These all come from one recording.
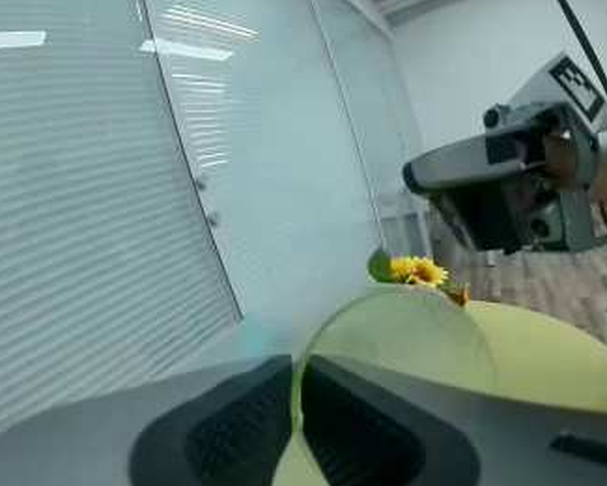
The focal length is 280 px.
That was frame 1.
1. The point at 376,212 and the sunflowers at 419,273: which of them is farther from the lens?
the point at 376,212
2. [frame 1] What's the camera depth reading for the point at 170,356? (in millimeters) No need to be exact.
540 millimetres
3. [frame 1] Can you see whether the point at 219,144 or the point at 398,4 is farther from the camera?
the point at 398,4
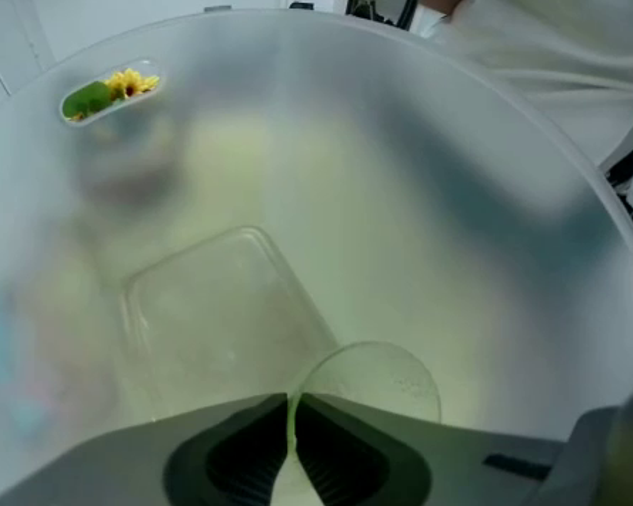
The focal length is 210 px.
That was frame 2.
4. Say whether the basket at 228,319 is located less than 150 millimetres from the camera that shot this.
no
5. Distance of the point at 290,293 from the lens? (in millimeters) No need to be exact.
266 millimetres
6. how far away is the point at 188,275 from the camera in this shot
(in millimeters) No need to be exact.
255 millimetres
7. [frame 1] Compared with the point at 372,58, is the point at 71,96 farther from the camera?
no
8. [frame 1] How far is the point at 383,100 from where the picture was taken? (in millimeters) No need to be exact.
1946 millimetres
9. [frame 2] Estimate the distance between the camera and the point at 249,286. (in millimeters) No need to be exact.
261 millimetres
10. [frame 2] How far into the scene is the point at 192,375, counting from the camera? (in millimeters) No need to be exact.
198 millimetres
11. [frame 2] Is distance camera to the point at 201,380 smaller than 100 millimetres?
no
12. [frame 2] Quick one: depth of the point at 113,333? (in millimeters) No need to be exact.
195 millimetres
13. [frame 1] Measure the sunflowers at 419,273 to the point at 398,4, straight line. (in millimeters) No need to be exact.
3261 millimetres
